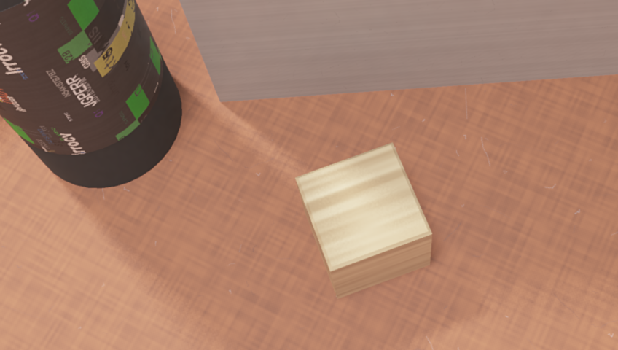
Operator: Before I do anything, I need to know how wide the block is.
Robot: roughly 0.045 m
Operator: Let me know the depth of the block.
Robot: roughly 0.378 m
